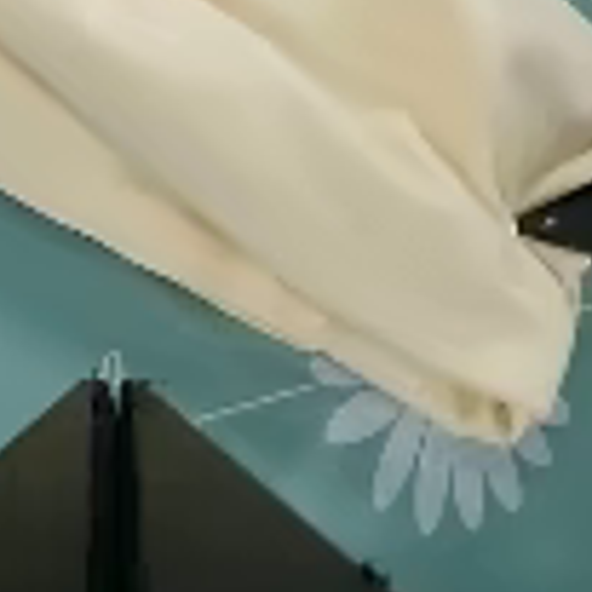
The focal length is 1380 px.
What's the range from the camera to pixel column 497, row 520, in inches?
About 19.0 inches from the camera.
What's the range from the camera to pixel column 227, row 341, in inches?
About 16.5 inches from the camera.
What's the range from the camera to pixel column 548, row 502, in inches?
About 19.7 inches from the camera.
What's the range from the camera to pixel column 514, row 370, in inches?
About 17.0 inches from the camera.
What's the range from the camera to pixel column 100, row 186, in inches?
About 15.0 inches from the camera.
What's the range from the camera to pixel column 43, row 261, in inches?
About 15.1 inches from the camera.
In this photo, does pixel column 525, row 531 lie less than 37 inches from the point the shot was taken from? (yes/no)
Yes
